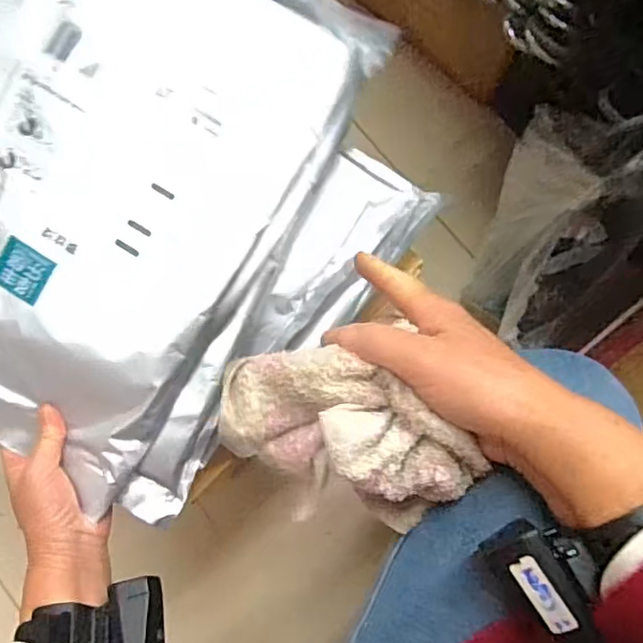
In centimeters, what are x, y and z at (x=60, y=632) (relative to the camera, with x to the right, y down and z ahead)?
(-16.7, 19.9, 34.8)

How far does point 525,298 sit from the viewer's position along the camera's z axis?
0.675 meters

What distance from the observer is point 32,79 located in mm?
431

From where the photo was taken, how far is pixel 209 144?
1.450ft

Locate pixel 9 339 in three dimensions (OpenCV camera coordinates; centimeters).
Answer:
(-23.0, 1.3, 41.7)

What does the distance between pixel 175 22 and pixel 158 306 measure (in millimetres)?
201

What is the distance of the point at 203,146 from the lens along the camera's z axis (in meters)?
0.441

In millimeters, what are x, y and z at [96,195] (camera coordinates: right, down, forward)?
(-165, -91, 431)

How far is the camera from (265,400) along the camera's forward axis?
34.8 cm

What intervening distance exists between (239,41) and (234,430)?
28.2 centimetres

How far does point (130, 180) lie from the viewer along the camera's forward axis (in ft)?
1.425

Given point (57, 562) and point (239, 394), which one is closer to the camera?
point (239, 394)

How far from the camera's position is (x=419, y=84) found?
86.4 centimetres

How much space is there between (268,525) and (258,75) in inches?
23.66

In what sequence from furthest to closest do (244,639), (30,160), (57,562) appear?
(244,639)
(30,160)
(57,562)

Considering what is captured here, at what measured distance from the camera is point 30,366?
42.6 cm

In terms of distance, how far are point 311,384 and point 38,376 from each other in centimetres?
22.8

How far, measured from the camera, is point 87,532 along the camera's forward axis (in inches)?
15.94

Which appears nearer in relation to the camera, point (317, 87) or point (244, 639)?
point (317, 87)

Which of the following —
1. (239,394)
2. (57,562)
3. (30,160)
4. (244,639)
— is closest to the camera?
(239,394)

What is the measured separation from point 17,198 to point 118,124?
9.1 cm

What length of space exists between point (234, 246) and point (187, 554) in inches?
21.74

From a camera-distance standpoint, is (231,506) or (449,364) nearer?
(449,364)
